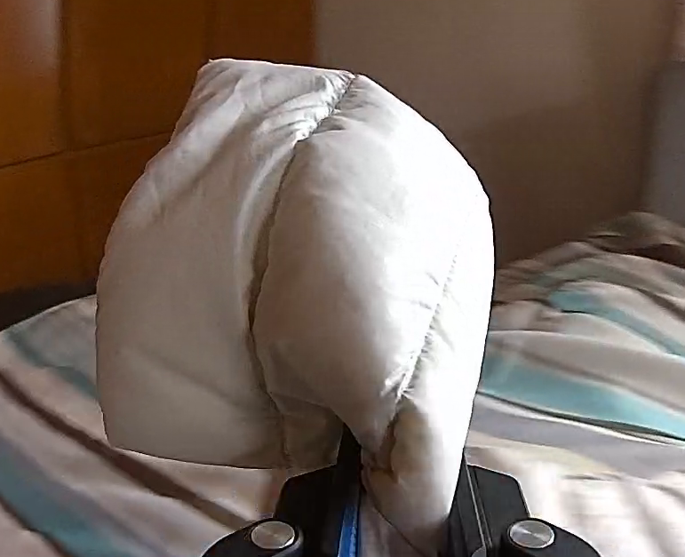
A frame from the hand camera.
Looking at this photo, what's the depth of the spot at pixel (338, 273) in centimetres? 8.7 centimetres
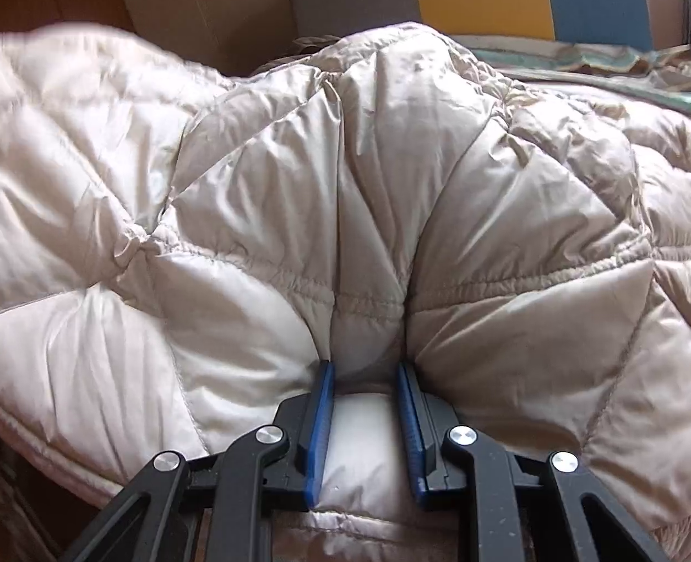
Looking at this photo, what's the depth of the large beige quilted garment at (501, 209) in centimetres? 10.2 centimetres
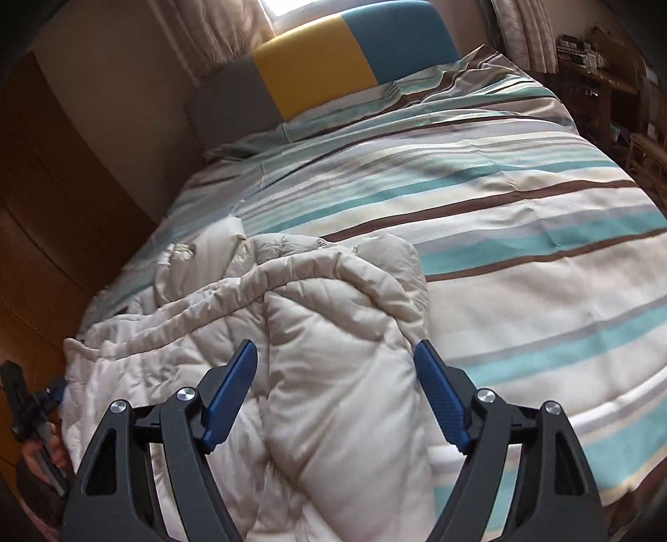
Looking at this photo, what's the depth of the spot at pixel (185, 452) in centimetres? 4.6 centimetres
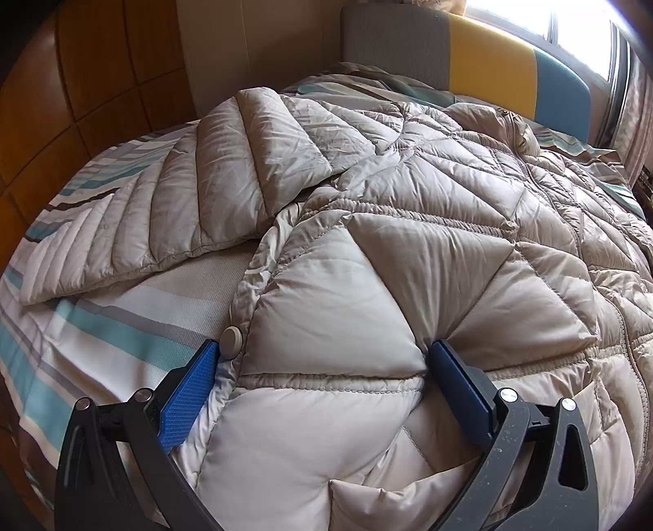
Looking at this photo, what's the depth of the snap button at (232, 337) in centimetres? 9.6 centimetres
